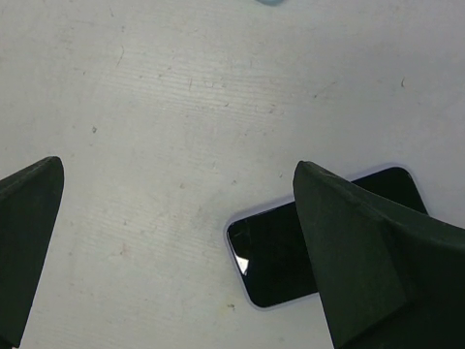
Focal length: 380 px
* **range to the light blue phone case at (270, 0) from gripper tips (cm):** 21
